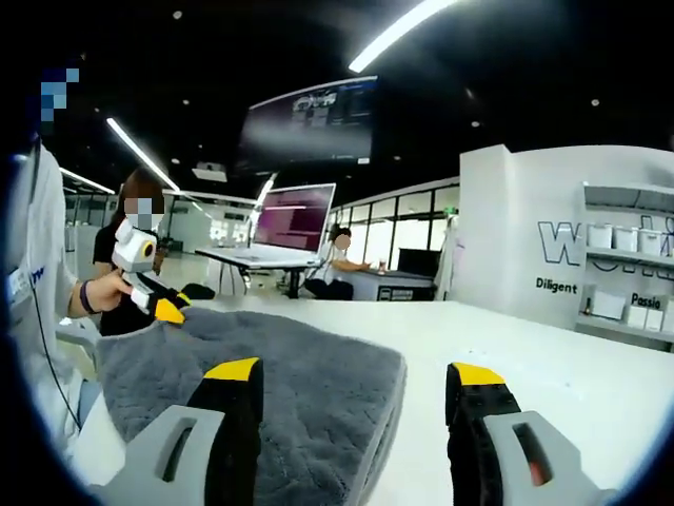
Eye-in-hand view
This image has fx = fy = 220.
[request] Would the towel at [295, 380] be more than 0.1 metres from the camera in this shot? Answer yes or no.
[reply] Yes.
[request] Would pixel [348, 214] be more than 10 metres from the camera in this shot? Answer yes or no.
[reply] No.
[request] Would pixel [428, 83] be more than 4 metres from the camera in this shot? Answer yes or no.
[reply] No.
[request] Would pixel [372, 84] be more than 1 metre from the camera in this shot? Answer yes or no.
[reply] No.
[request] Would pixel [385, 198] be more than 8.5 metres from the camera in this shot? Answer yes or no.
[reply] No.
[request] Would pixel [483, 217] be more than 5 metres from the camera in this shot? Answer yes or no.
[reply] No.
